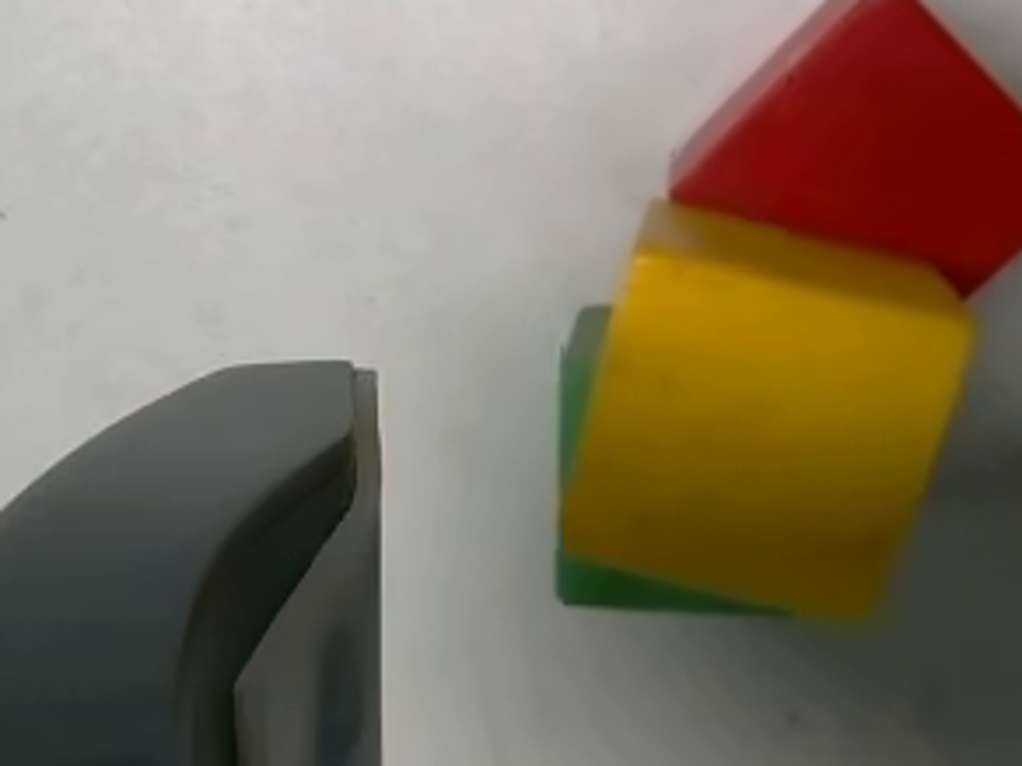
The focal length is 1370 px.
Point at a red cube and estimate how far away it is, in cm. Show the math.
Pixel: (876, 131)
Endpoints: (764, 65), (977, 287)
Apparent size = sqrt((977 - 764)^2 + (287 - 65)^2) = 308 px
True size: about 4.7 cm
Distance = focal length * true size / apparent size = 1370 * 4.7 / 308 = 20.9 cm
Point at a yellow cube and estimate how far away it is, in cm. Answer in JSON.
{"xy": [768, 410], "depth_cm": 19.1}
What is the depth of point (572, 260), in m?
0.235
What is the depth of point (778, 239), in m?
0.204
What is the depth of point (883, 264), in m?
0.201
